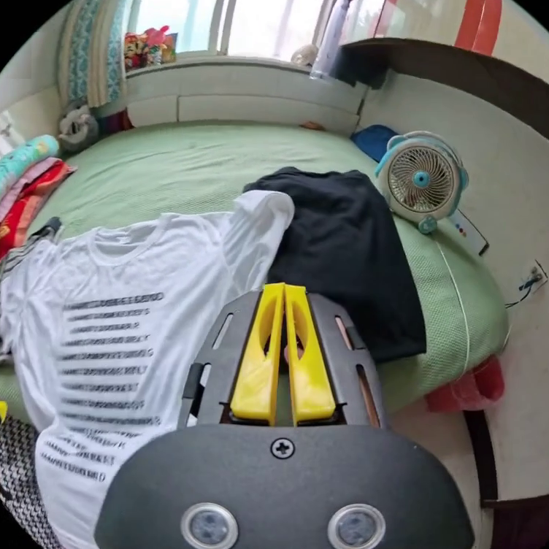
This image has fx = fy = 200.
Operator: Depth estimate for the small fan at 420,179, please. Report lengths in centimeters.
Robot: around 50.6 cm
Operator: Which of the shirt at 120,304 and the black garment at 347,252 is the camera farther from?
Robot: the shirt
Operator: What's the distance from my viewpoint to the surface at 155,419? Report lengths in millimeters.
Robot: around 226 mm
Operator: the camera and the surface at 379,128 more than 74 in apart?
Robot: no
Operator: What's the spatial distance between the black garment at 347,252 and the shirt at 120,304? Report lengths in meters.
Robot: around 0.411 m
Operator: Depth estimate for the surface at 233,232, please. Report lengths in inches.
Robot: around 14.0 in
